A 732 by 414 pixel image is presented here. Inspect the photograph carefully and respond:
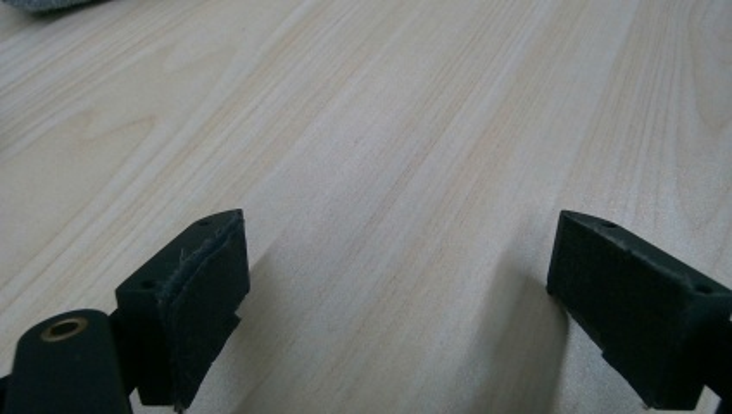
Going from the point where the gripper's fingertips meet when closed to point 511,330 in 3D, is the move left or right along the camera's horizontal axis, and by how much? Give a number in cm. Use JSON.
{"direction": "right", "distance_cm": 2.9}

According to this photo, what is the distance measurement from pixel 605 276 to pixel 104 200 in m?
0.136

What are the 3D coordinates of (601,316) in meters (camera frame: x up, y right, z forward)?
(-0.022, 0.048, 0.076)

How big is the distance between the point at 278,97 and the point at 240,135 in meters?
0.020

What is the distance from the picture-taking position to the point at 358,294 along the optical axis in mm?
103

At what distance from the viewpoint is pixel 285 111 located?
5.20 inches

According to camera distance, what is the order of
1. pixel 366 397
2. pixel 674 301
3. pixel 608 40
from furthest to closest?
pixel 608 40, pixel 366 397, pixel 674 301

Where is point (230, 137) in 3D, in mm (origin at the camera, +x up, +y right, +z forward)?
(24, -46, 127)

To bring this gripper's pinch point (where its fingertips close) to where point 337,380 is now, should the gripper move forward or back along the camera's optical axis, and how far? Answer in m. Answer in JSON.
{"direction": "back", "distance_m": 0.021}

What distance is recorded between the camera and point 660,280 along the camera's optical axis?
0.064 meters

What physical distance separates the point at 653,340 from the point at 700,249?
6.5cm

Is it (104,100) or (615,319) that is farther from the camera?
(104,100)

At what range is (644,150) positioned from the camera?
0.125 metres

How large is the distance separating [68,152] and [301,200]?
0.081 m

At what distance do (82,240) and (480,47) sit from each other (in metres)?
0.153

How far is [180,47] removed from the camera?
5.78 inches

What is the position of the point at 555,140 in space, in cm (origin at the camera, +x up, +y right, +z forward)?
(2.3, 6.4, 12.7)

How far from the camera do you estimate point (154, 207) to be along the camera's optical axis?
0.114 m

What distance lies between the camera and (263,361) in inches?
3.73

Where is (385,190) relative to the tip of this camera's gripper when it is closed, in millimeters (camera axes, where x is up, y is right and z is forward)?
(13, -3, 4)

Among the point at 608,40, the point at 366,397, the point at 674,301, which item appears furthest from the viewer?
the point at 608,40

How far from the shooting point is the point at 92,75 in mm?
140

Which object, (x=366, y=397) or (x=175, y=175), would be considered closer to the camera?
(x=366, y=397)

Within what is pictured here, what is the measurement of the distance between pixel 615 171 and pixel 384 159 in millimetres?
76

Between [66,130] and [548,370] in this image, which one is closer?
[548,370]

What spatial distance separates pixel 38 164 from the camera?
0.121m

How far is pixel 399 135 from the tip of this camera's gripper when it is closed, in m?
0.035
